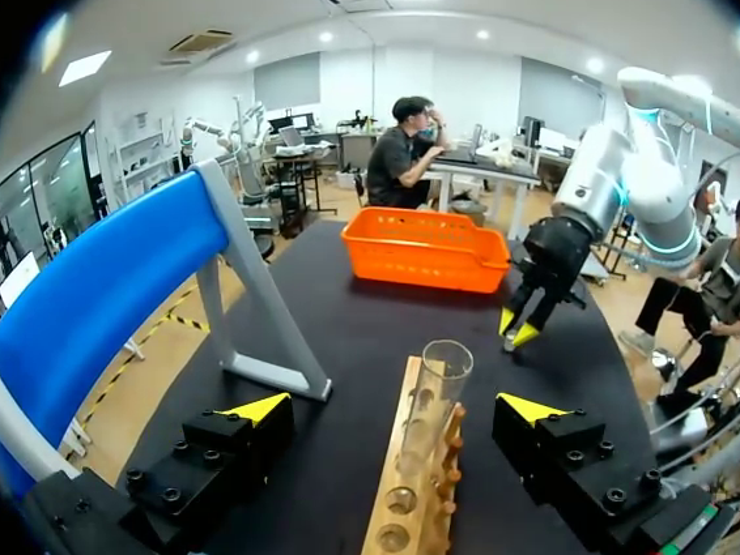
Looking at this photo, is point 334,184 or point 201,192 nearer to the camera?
point 201,192

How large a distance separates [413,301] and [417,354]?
0.115m

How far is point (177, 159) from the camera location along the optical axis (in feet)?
11.962

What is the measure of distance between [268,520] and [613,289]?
266.3 cm

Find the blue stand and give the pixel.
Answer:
[92,310]

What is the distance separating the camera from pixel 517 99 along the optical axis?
3.751m

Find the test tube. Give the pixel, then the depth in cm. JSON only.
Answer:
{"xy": [437, 388], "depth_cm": 10.2}

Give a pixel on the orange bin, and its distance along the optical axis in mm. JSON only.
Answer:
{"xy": [424, 250], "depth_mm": 434}

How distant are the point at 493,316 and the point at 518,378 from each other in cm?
12.5

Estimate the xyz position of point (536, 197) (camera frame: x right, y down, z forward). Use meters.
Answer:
(2.592, -1.314, 3.694)

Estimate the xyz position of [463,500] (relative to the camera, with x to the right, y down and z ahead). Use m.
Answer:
(0.087, 0.217, 0.193)

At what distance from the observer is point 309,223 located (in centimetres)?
269.6

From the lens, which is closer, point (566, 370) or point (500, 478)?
point (500, 478)

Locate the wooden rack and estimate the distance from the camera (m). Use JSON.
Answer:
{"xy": [411, 520], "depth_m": 0.129}

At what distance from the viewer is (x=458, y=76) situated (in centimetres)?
380.3

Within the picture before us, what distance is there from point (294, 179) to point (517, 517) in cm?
315.3

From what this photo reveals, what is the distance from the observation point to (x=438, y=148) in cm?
169.2

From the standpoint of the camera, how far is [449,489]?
0.180 metres

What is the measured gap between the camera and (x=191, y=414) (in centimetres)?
27.5

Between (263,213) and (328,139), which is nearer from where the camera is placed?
(263,213)

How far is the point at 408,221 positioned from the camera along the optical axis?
1.857 ft
